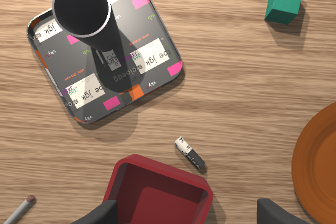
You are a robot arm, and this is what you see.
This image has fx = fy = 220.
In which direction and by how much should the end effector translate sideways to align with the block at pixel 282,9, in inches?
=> right by 6.0 in
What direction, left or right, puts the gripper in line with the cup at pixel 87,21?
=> left
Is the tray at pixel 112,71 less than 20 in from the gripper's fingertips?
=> yes
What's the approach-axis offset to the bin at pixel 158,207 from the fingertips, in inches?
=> 10.9 in
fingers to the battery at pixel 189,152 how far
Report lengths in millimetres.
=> 265 mm
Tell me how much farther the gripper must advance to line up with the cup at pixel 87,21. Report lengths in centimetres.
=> 26.6 cm
